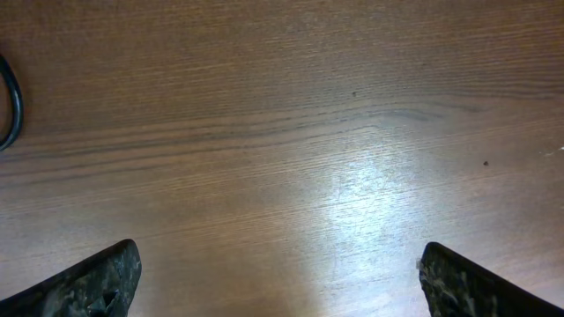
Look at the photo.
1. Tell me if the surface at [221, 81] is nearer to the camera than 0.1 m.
no
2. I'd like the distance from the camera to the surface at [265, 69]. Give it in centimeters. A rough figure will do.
Roughly 22 cm.
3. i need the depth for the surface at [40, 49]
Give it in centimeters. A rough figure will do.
Depth: 19 cm.
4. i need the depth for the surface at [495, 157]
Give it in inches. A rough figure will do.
Estimated at 11 in.
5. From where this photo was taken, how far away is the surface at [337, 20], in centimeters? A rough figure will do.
21 cm or so.
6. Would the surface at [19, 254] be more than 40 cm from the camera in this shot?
no
